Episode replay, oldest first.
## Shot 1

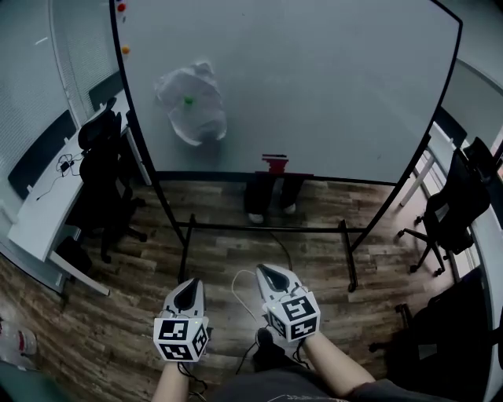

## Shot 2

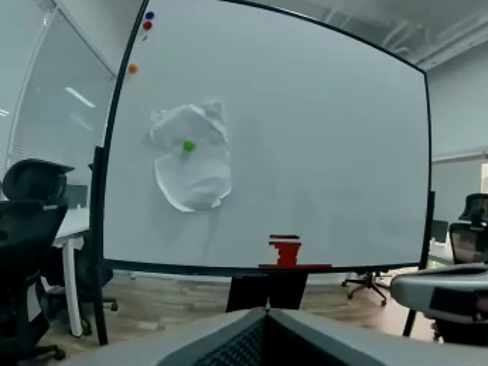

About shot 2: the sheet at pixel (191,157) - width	0.216m.
